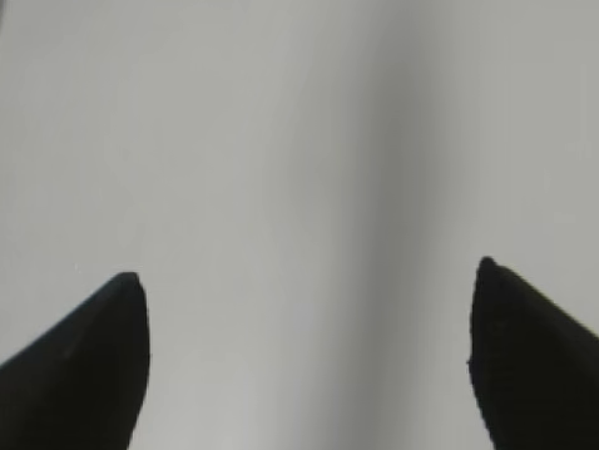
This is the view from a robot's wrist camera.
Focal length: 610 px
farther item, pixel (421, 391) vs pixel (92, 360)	Pixel (421, 391)
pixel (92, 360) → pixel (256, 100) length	0.373 meters
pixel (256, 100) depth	0.449 meters
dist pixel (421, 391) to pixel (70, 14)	0.371 meters
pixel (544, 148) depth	0.445 meters
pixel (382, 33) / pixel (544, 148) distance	0.147 meters
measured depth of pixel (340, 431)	0.427 meters
